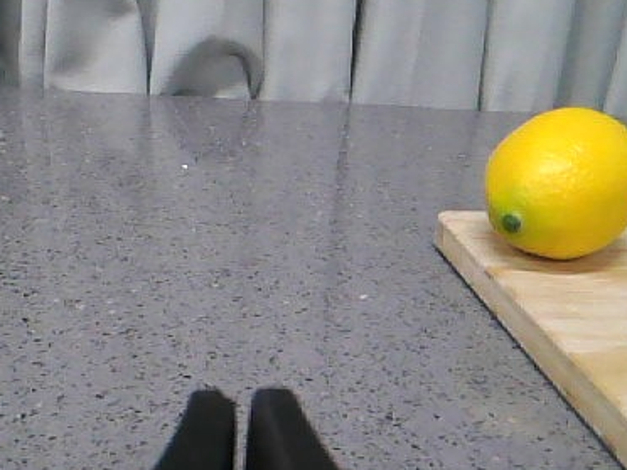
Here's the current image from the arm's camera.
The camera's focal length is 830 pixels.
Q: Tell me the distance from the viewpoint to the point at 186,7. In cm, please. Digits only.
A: 69.1
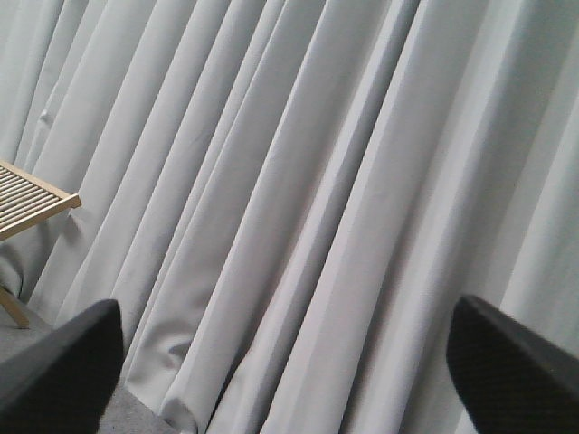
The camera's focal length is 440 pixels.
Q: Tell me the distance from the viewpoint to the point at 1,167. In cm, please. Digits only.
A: 106.7
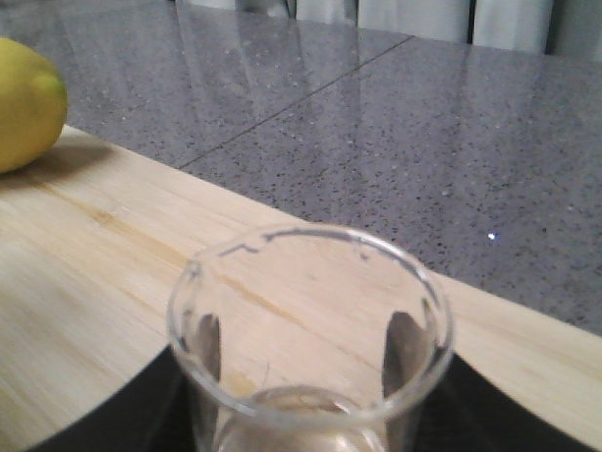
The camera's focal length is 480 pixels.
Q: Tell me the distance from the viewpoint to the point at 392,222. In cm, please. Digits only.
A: 23.3
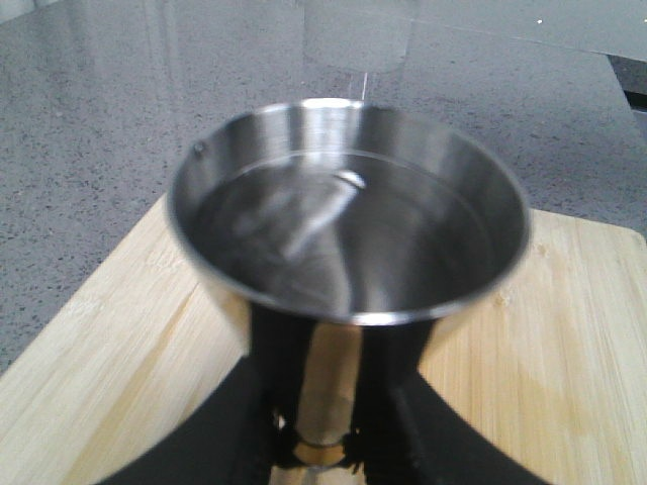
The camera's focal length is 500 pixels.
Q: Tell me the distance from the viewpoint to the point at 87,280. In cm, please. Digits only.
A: 23.4
